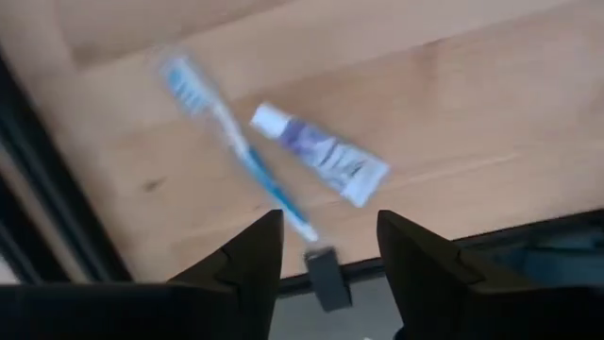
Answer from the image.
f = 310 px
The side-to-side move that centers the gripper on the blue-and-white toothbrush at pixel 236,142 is 0.06 m left.
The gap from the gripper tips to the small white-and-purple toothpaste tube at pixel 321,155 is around 0.12 m.
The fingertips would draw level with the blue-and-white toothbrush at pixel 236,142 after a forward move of 0.12 m.
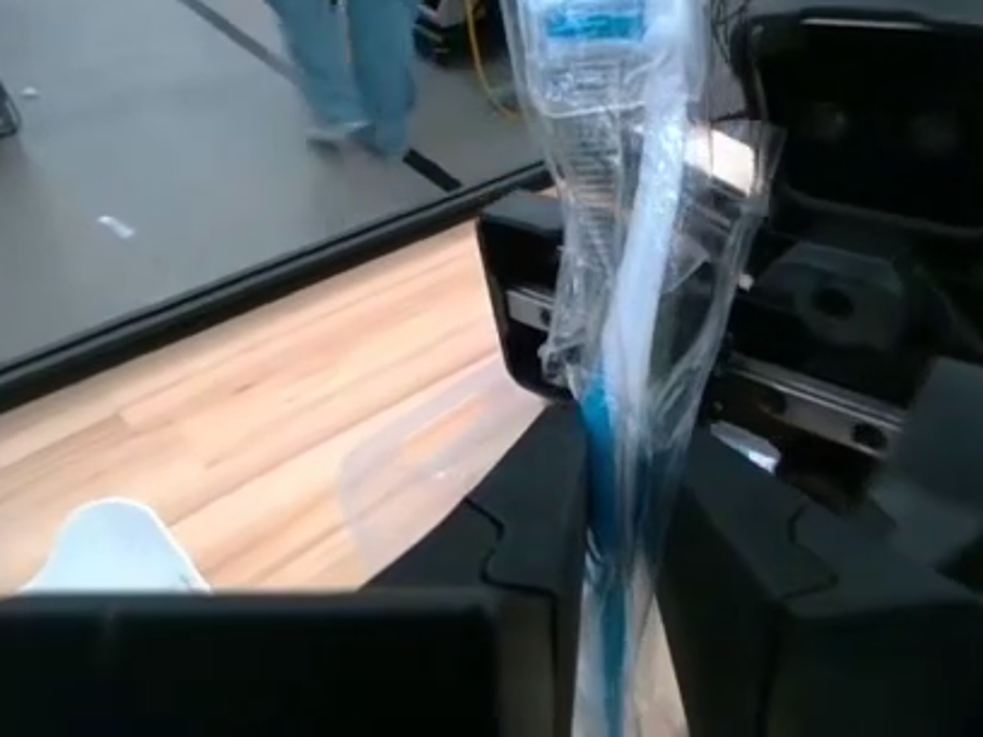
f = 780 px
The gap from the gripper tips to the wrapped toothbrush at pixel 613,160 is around 0.04 m.
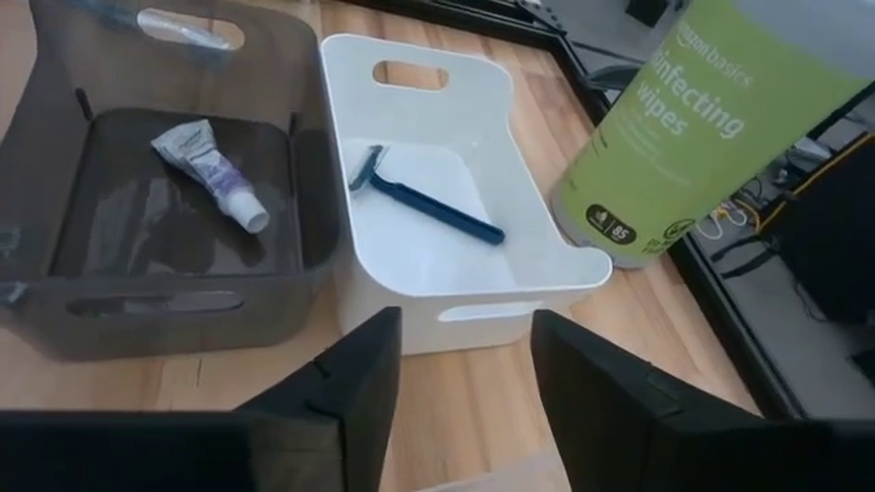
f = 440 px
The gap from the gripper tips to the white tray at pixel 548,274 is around 0.17 m.
